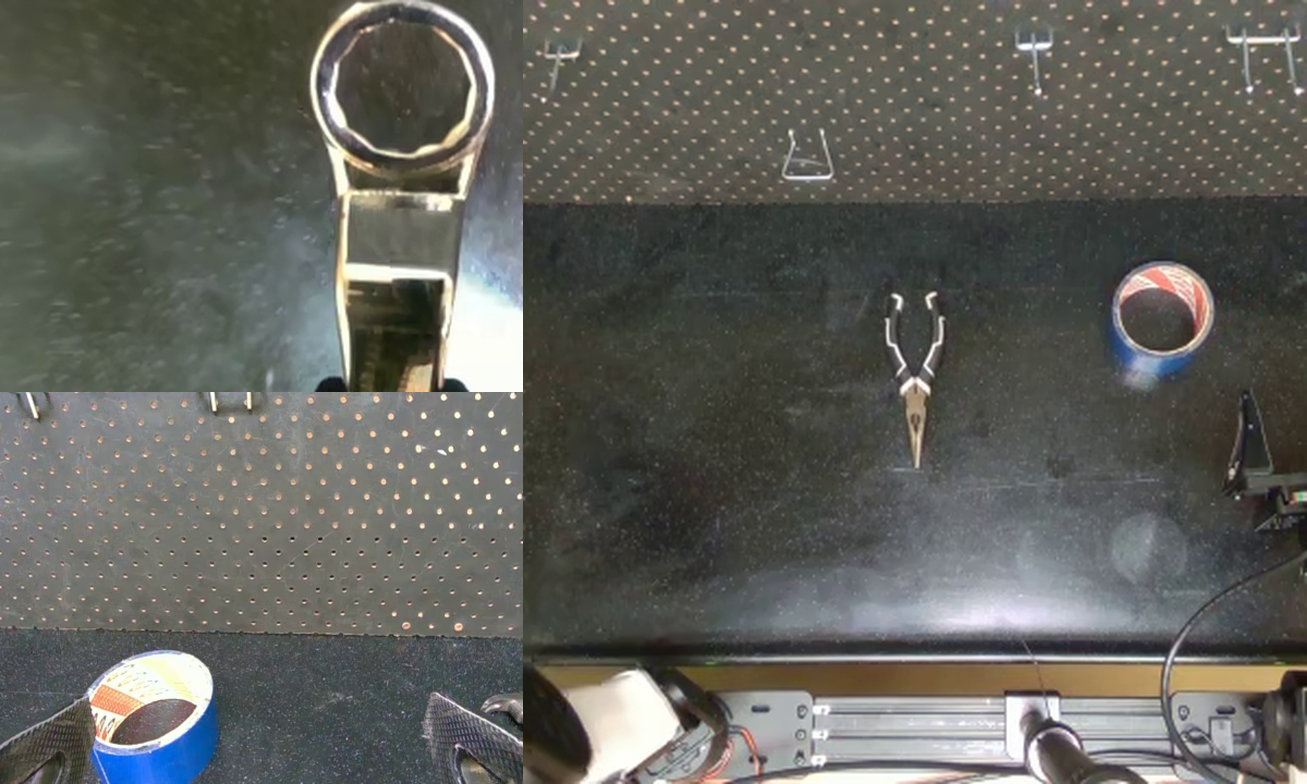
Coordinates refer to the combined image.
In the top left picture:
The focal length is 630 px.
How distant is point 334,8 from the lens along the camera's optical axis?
272 millimetres

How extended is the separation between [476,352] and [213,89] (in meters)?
0.166

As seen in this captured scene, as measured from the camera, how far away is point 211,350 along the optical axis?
0.298m

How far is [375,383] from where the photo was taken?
0.083m

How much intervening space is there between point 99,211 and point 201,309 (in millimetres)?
66

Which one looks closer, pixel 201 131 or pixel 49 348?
pixel 201 131

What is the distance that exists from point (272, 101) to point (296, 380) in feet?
0.416

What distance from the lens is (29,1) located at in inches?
12.33

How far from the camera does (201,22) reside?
29.0 centimetres

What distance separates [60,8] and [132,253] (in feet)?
0.388

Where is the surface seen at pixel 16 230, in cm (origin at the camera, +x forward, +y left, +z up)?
(32.2, 11.4, -1.6)

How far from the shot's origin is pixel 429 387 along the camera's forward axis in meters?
0.081

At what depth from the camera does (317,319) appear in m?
0.283

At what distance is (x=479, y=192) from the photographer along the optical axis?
0.852ft

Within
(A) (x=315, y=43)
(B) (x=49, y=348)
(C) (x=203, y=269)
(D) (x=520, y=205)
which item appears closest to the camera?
(D) (x=520, y=205)

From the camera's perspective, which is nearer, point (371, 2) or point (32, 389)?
point (371, 2)

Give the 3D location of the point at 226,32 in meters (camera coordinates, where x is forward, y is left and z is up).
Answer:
(0.287, 0.014, 0.074)

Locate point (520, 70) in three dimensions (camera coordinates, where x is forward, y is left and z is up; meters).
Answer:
(0.251, -0.110, 0.054)

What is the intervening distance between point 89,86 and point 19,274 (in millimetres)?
96

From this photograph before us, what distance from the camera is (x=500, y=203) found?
0.257 metres

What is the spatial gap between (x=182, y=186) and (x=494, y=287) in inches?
5.82

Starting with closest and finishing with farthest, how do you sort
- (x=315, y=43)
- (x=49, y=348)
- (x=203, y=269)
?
(x=315, y=43), (x=203, y=269), (x=49, y=348)

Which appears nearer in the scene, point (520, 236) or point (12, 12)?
point (520, 236)
